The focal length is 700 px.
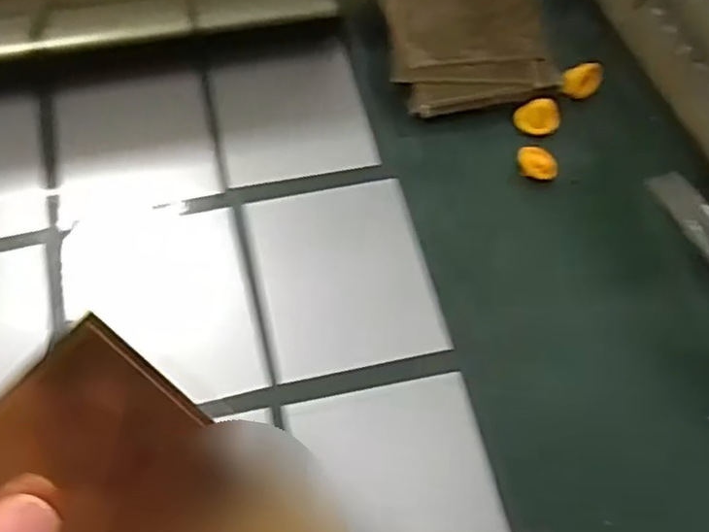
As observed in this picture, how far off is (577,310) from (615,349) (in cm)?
2.5

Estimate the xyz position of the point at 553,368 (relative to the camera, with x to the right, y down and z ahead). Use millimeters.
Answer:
(91, 47, 319)

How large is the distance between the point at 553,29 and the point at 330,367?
24.8 centimetres

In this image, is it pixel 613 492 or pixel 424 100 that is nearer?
pixel 613 492

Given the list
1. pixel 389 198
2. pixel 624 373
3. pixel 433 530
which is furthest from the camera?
pixel 389 198

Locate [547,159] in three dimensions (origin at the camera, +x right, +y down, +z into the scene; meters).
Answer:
(0.100, -0.055, 0.366)

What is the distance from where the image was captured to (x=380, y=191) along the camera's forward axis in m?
0.364

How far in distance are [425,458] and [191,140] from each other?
21.5 centimetres

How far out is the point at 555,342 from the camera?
12.81 inches

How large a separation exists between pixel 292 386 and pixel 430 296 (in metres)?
0.078

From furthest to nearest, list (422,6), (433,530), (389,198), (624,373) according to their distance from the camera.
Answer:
(422,6) → (389,198) → (624,373) → (433,530)

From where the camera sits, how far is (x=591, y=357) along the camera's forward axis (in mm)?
322

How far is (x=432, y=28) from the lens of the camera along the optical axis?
40.5 cm

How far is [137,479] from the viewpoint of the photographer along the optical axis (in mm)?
363

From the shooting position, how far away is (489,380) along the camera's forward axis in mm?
313

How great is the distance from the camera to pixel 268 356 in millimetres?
313

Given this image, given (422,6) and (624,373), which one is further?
(422,6)

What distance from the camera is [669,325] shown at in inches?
13.00

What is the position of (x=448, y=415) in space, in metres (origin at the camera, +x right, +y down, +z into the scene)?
(0.041, 0.066, 0.305)

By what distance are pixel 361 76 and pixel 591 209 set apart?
0.148 metres

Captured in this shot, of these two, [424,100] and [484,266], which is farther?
[424,100]

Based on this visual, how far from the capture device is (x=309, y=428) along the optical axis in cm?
30.2

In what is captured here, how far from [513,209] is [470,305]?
6.3 centimetres
